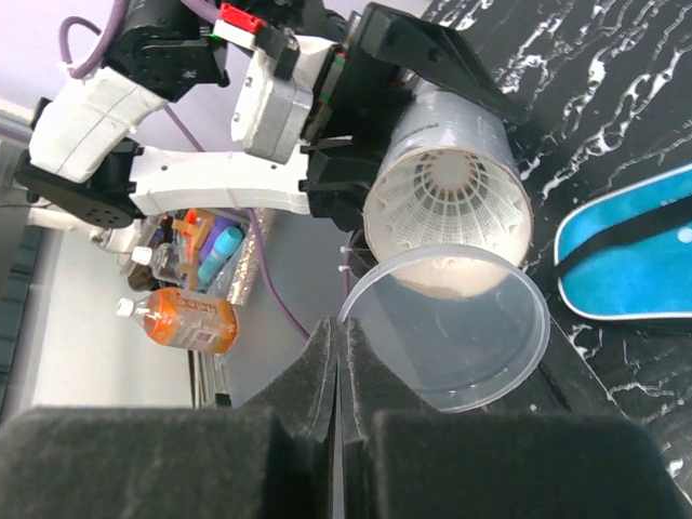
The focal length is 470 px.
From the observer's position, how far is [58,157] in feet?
1.433

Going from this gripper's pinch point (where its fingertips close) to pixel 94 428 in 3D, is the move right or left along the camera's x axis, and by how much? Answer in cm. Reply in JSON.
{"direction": "left", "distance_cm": 1.6}

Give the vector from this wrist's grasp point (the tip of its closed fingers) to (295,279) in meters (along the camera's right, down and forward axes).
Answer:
(-0.079, 0.011, 0.606)

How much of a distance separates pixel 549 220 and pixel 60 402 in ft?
7.751

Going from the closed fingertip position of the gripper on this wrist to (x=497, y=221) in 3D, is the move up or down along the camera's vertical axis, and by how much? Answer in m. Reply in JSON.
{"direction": "up", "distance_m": 0.037}

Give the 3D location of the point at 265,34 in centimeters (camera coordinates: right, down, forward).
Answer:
(-3.8, -10.6, 22.0)

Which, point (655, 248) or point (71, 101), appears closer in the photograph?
point (655, 248)

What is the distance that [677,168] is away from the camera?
36.4 centimetres

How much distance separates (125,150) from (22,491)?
0.544 meters

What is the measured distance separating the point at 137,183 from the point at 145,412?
0.520 metres

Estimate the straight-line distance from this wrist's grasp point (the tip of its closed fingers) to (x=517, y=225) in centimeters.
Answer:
8.2

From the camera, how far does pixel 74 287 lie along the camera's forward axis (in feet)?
8.367

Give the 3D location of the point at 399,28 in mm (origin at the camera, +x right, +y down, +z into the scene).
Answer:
(29, -123, 250)

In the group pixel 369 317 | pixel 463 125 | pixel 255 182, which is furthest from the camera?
pixel 255 182

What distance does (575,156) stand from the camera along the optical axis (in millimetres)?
435

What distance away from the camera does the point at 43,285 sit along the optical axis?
2451 millimetres

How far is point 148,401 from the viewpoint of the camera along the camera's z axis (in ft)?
7.729

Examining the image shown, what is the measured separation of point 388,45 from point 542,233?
265mm

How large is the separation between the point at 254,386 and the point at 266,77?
1.997ft

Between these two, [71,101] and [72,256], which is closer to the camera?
[71,101]

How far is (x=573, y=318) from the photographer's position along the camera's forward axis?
1.298ft

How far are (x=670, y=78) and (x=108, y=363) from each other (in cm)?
256.7

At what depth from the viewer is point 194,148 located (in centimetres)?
77.0

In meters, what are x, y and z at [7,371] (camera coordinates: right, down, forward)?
(-1.526, 0.504, 2.075)

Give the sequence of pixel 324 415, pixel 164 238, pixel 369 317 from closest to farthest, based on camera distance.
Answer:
pixel 324 415, pixel 369 317, pixel 164 238

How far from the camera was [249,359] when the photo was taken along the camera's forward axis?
78.9cm

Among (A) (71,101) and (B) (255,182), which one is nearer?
(A) (71,101)
